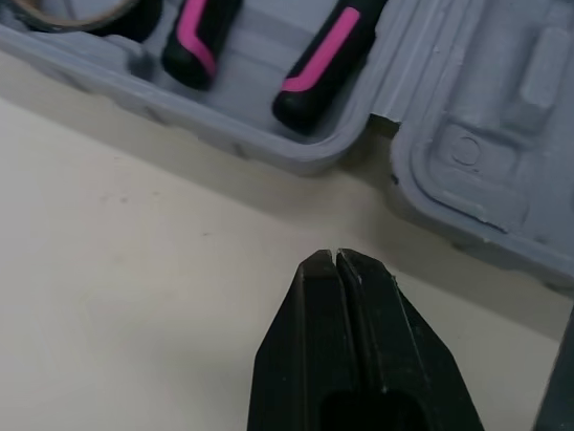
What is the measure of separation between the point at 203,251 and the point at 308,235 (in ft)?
0.092

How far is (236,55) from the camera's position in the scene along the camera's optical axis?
115 millimetres

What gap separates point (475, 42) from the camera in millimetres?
112

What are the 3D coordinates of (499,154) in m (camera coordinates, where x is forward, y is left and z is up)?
(0.106, -0.056, 0.016)

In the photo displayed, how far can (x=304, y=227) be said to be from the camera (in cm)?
11.1

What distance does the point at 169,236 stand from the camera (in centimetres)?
11.1

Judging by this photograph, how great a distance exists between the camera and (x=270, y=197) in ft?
0.369

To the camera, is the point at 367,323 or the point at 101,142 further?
the point at 101,142

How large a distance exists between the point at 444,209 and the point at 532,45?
0.184 feet

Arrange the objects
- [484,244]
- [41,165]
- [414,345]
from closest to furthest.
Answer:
[414,345]
[484,244]
[41,165]

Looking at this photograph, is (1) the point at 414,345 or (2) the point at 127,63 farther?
(2) the point at 127,63

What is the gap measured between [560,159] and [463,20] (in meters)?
0.047

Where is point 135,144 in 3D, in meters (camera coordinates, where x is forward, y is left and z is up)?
(0.116, 0.042, 0.020)

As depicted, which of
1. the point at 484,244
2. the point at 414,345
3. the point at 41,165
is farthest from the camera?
the point at 41,165

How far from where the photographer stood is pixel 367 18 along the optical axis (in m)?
0.105

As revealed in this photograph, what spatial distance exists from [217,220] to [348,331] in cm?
5.7

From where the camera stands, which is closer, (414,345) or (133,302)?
(414,345)

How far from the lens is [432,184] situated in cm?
9.6

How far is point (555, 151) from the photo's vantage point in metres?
0.109

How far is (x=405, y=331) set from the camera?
0.064 meters

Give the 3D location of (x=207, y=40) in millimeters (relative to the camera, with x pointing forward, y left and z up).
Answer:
(108, 21, 45)

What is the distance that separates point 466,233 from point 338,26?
6.1cm

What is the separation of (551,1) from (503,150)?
4.6 cm
